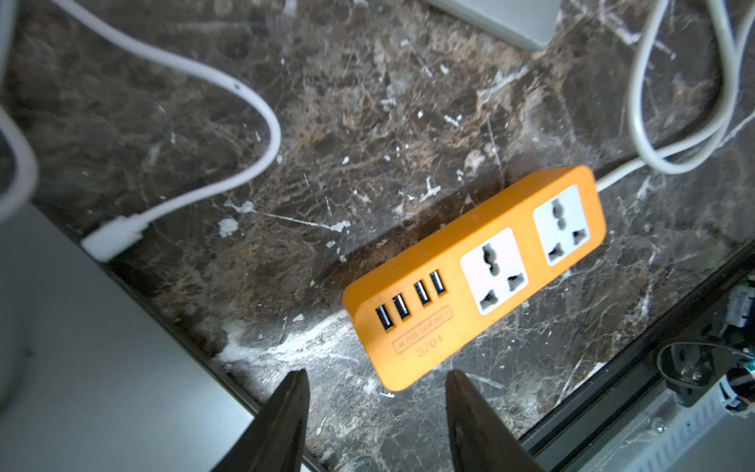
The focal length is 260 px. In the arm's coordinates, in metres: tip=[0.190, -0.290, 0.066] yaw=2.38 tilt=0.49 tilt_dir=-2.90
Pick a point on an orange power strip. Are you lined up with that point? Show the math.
Orange power strip: at (433, 297)
Where the gripper would land: (345, 323)
Gap right in the picture ≈ 0.039 m
Gap up in the picture ≈ 0.019 m
Picture right, in the arm's axes = (cos(yaw), sin(yaw)) = (cos(2.38), sin(2.38)) = (-0.724, 0.690)
Picture up, in the arm's axes = (-sin(yaw), cos(yaw)) = (-0.690, -0.724)
Move = gap right · picture right + gap up · picture up = 0.039 · (-0.724, 0.690) + 0.019 · (-0.690, -0.724) = (-0.041, 0.013) m
New position = tip + move = (0.190, -0.290) + (-0.041, 0.013) = (0.149, -0.277) m
Distance to move = √((-0.041)² + 0.013²) = 0.043 m
Lined up (within 0.02 m)? 0.043 ≥ 0.02, so no
